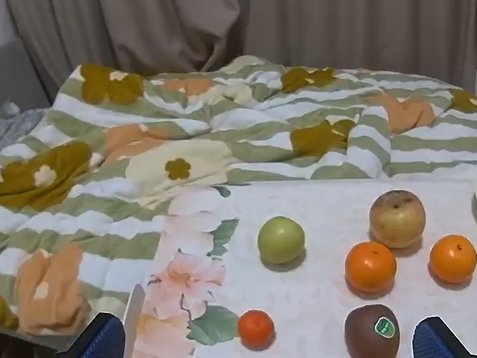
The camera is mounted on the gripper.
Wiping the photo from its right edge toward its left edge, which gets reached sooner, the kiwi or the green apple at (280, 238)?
The kiwi.
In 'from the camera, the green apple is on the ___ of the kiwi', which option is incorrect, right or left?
Right.
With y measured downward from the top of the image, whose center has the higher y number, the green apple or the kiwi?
The kiwi.
